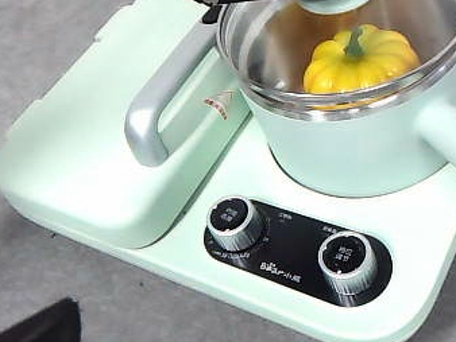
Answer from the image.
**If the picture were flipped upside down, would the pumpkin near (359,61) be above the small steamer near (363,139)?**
No

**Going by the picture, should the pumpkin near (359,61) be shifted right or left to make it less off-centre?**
Left

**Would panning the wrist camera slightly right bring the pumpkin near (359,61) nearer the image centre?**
Yes

